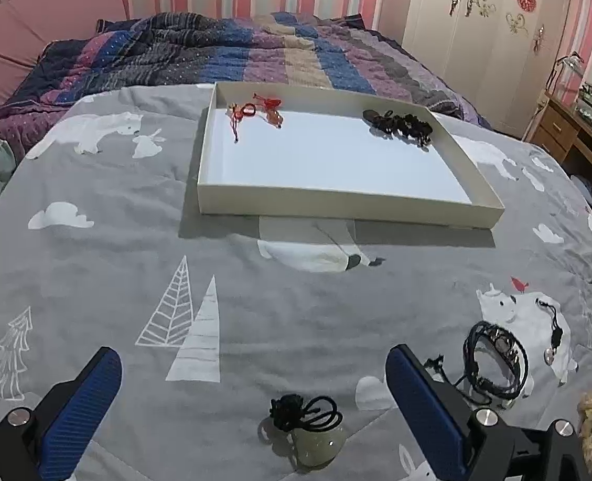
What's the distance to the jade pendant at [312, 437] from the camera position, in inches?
~6.5 inches
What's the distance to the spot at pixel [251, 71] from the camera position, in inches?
~43.7 inches
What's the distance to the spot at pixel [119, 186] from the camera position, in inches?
~11.3 inches
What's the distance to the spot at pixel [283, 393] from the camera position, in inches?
~7.4 inches
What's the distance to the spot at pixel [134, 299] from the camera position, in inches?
~8.3 inches
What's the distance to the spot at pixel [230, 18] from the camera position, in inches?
~88.9 inches
